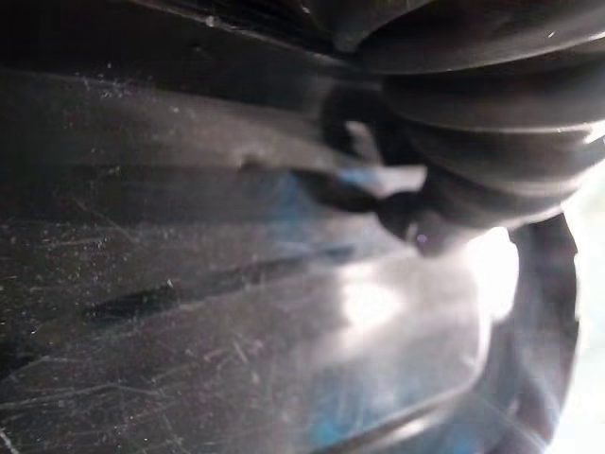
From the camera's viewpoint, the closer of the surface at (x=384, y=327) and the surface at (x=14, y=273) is the surface at (x=14, y=273).
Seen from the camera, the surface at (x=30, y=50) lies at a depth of 6.4 cm.
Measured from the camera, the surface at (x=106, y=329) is 7.8 cm away.
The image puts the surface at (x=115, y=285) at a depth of 7.9 cm.
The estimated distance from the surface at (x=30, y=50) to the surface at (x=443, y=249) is 12.1 cm.
